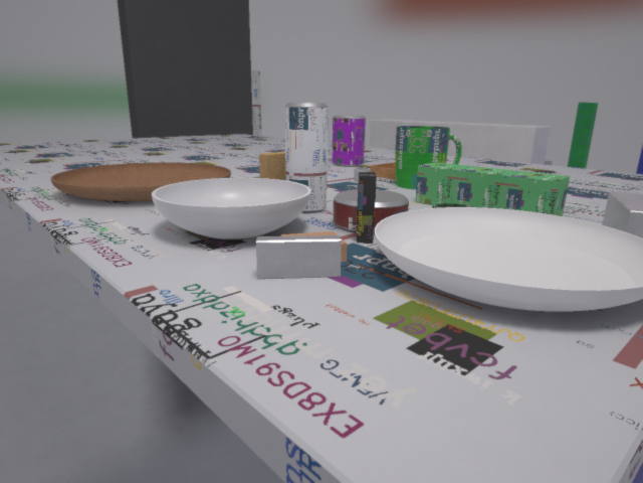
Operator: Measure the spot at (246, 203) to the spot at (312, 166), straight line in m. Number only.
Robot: 0.093
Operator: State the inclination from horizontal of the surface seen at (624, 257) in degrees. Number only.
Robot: 39
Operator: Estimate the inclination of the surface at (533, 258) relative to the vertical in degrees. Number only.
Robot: 90
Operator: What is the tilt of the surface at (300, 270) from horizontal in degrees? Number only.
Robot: 90
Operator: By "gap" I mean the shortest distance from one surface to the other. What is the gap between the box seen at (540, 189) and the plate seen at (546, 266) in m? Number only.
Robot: 0.078
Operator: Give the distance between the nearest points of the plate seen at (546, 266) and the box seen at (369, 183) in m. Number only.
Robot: 0.015
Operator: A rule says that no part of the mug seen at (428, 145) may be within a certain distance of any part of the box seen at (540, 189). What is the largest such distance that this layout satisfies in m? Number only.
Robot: 0.057
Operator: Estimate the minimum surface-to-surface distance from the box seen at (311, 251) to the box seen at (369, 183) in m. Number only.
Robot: 0.082
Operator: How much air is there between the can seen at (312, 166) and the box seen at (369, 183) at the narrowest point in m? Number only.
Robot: 0.112
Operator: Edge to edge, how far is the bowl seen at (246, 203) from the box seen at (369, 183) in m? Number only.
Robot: 0.051
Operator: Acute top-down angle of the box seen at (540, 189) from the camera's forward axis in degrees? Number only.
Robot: 48
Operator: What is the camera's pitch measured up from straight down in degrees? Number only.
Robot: 73
